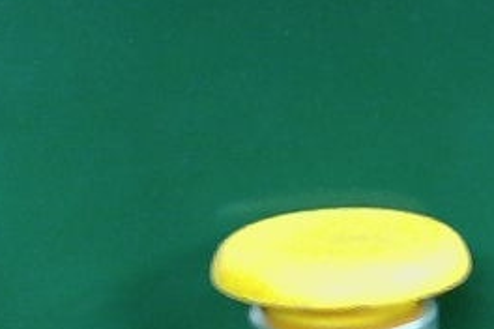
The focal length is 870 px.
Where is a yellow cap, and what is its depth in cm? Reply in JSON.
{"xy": [334, 271], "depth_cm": 12.3}
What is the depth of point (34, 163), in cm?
14.0
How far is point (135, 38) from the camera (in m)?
0.14
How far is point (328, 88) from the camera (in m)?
0.14
